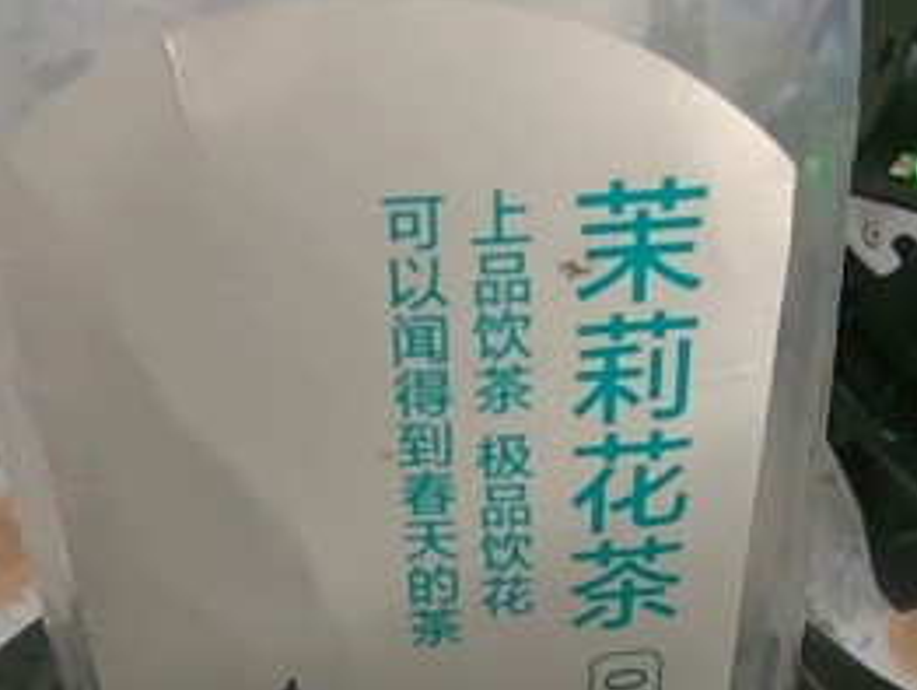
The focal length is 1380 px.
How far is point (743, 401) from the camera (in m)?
0.087
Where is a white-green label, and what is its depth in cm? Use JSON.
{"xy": [397, 288], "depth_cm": 8.1}
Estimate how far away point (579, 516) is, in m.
0.090
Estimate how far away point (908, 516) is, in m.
0.408
